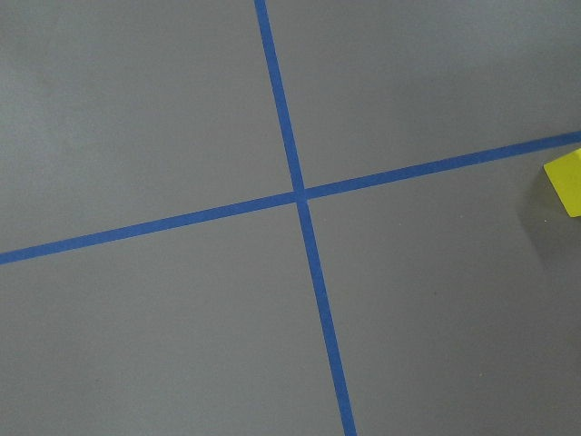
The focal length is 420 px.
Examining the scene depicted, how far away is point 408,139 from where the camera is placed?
375 millimetres

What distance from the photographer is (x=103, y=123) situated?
1.279 feet

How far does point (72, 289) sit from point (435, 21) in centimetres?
40.8

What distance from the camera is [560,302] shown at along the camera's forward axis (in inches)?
14.03

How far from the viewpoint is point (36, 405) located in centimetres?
37.0

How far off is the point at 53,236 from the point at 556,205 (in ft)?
1.469

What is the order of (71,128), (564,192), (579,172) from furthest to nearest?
(71,128), (564,192), (579,172)

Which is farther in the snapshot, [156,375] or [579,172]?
[156,375]

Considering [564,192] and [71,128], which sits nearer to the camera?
[564,192]

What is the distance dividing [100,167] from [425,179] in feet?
0.963

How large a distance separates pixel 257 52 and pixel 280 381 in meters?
0.296

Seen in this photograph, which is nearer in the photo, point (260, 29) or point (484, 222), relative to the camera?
point (484, 222)

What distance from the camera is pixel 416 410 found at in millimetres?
354

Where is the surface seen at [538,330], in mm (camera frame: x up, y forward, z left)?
(-93, 355, -210)

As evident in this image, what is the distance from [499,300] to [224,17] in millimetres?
354

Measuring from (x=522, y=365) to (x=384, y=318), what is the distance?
0.121 m

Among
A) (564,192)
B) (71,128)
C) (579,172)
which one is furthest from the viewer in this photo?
(71,128)

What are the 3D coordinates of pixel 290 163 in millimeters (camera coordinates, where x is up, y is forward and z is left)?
(50, 378, 0)

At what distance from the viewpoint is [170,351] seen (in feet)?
1.208

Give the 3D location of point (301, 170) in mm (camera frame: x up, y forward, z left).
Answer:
(44, 377, -10)

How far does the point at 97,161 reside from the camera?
0.387m

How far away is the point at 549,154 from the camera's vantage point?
368 millimetres

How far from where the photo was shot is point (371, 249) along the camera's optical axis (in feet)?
1.207
